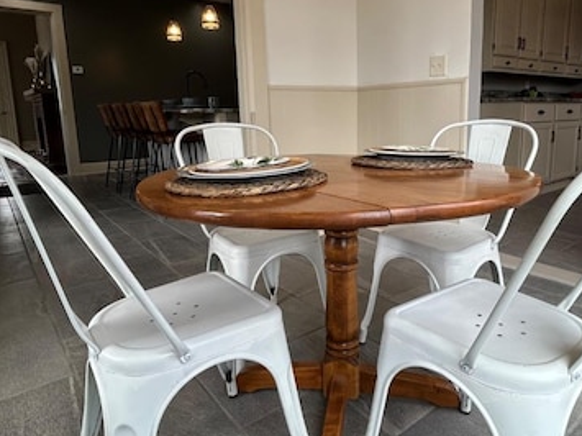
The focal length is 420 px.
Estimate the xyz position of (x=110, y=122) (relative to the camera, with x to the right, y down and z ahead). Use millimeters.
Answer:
(-2042, -1146, 5118)

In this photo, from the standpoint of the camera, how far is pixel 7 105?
8913 mm

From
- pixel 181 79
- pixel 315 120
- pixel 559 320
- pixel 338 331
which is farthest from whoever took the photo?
pixel 181 79

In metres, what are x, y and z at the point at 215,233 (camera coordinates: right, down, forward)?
(-0.25, 0.05, 1.55)

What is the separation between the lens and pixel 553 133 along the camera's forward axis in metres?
3.94

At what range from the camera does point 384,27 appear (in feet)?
8.58

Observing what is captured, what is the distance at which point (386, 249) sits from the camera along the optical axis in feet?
4.89

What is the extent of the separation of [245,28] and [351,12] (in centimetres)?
83

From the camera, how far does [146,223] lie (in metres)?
3.46

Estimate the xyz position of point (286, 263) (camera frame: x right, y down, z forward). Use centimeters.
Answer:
(-1, 25, 250)

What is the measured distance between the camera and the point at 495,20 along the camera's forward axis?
356cm

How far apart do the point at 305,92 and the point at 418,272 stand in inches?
53.4

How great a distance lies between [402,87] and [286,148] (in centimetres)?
84

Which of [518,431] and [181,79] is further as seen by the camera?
[181,79]

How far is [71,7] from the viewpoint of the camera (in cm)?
586

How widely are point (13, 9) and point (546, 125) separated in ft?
21.2

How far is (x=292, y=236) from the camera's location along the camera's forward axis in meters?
1.47

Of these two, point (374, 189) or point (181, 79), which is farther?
point (181, 79)

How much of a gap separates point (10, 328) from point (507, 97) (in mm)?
3842

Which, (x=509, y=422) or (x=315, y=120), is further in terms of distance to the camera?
(x=315, y=120)

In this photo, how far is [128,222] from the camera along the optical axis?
3553 millimetres

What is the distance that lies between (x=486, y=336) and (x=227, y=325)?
512 mm

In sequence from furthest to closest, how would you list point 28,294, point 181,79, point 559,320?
point 181,79 > point 28,294 > point 559,320
